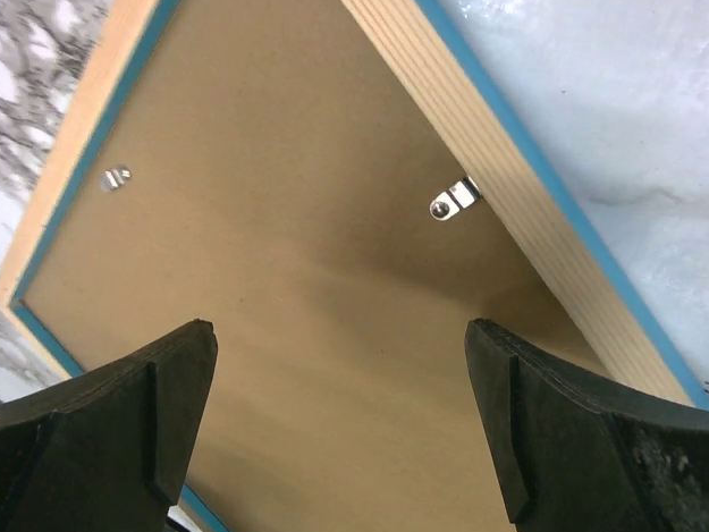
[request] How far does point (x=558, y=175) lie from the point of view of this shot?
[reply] Maybe 5.2 inches.
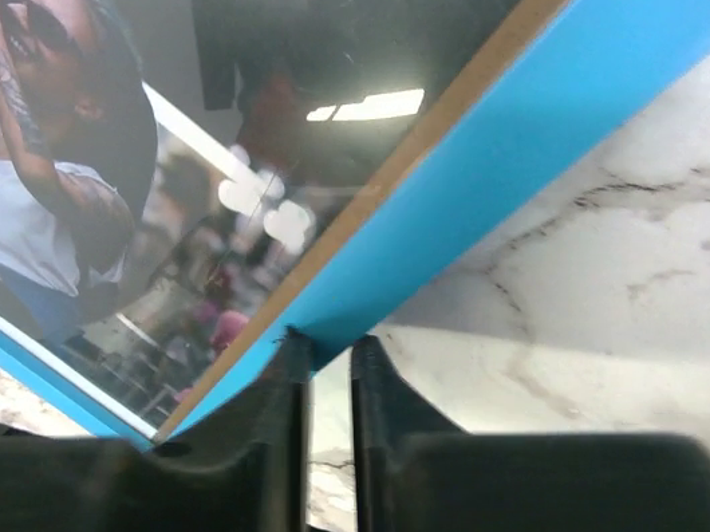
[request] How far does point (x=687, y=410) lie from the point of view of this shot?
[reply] Maybe 5.4 inches.
